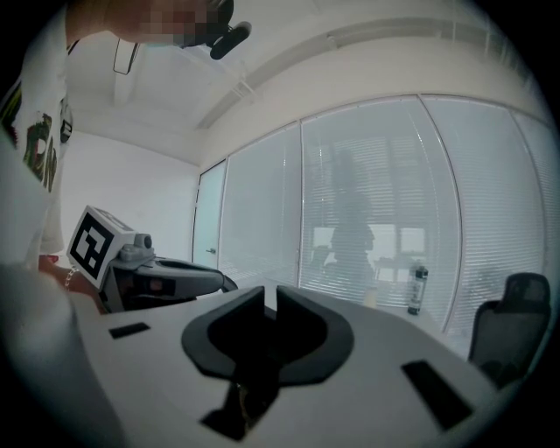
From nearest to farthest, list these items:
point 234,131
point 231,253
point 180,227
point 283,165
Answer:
point 283,165, point 231,253, point 234,131, point 180,227

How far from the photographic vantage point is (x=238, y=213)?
4.799 feet

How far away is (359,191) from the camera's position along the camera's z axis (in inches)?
30.37

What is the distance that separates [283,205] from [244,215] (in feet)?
1.649

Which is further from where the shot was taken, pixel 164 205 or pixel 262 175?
pixel 164 205

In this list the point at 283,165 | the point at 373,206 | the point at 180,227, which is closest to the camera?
the point at 373,206

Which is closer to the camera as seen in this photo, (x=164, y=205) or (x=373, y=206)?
(x=373, y=206)

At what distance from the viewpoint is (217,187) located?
6.041ft

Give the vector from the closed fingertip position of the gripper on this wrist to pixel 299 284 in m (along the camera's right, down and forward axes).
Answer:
(0.171, 0.418, 0.841)

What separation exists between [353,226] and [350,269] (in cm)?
27.3

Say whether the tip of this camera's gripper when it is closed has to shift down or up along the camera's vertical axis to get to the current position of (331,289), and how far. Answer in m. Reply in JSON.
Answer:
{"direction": "down", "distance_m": 0.393}

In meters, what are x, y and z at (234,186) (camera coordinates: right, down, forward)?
(-0.537, -0.451, 1.568)

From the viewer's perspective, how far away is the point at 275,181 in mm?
1197

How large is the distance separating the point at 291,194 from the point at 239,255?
849 mm

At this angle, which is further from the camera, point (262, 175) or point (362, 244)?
point (262, 175)

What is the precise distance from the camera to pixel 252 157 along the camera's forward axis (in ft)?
4.730

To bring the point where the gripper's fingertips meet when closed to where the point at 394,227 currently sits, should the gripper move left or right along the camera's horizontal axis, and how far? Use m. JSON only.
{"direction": "right", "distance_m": 0.684}

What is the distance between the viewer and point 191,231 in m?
2.214

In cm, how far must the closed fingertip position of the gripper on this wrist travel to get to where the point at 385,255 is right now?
84.1

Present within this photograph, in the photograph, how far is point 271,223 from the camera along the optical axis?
1169 millimetres

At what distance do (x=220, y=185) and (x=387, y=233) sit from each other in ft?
6.481

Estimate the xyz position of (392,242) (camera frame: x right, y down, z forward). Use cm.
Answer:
(66.3, 11.5, 62.4)

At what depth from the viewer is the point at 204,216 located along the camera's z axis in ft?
6.586

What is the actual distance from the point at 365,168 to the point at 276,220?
30.87 inches

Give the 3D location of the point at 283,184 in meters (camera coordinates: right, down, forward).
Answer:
(0.043, -0.344, 1.142)

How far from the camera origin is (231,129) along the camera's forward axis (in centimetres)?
182.2

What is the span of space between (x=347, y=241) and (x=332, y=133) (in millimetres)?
858
